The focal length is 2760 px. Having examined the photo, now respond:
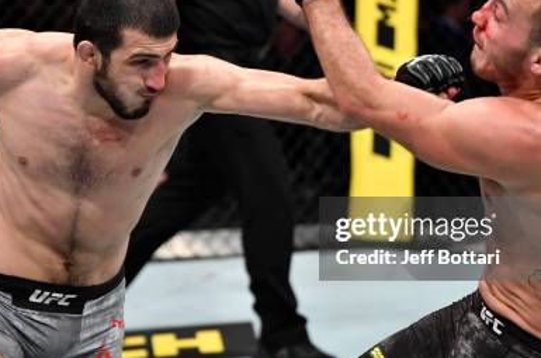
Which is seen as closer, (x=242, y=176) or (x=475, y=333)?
(x=475, y=333)

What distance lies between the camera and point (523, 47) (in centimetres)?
480

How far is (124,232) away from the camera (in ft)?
18.9

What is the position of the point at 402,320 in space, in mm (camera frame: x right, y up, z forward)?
(419, -450, 8753)

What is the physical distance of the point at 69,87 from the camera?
5522 millimetres

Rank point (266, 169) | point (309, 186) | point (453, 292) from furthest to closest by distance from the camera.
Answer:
point (309, 186) > point (453, 292) > point (266, 169)

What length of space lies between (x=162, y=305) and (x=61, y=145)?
3638 mm

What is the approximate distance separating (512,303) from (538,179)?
0.37 m

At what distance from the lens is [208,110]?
5595 millimetres

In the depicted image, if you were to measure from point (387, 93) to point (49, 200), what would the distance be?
949 millimetres

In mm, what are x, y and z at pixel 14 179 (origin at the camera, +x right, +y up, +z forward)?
(-523, 0, 5636)

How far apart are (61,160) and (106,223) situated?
0.18 metres

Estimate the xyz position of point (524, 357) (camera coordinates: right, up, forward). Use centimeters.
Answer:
(46, -32, 501)

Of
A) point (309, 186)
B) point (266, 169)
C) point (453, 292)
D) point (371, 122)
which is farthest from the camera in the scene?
point (309, 186)

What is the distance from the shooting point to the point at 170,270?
1008 cm

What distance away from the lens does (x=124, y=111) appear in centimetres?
532

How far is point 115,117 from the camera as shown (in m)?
5.50

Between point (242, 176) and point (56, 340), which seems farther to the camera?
point (242, 176)

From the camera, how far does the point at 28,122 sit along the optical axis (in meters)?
5.55

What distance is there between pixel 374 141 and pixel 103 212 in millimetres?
4331

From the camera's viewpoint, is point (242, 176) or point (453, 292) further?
point (453, 292)

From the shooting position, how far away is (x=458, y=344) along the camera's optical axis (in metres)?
5.17

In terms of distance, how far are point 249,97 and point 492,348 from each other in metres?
0.76
